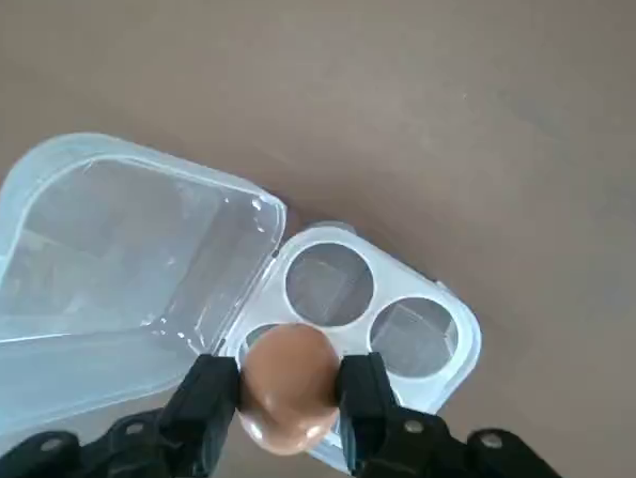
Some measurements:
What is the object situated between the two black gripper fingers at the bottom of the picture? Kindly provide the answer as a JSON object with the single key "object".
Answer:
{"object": "brown egg"}
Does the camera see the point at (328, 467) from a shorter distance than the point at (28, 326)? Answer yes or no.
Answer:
no
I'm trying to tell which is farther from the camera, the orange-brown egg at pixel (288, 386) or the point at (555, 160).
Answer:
the point at (555, 160)
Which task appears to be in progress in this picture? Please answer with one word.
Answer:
Packing
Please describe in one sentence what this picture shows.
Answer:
A black two-fingered gripper holds a brown egg above an open, translucent plastic egg container that rests on a plain brownish surface.
